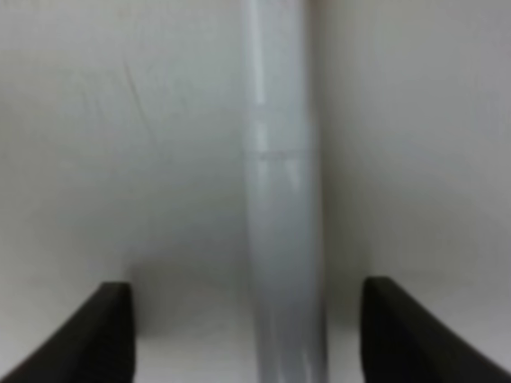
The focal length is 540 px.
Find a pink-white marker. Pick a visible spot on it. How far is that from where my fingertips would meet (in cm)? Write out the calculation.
Where the fingertips would meet: pixel (249, 309), depth ≈ 12.0 cm
Pink-white marker: pixel (282, 168), depth ≈ 11.5 cm
Ahead = object depth − fingertip depth = 11.5 − 12.0 = -0.5 cm
Right of the fingertips ≈ 0.7 cm
Down from the fingertips ≈ -3.1 cm
Straight-line distance = √(ahead² + right² + down²) = √((-0.5)² + 0.7² + (-3.1)²) = 3.2 cm
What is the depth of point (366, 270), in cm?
13.1
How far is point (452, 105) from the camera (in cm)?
12.4
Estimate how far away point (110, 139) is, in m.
0.123
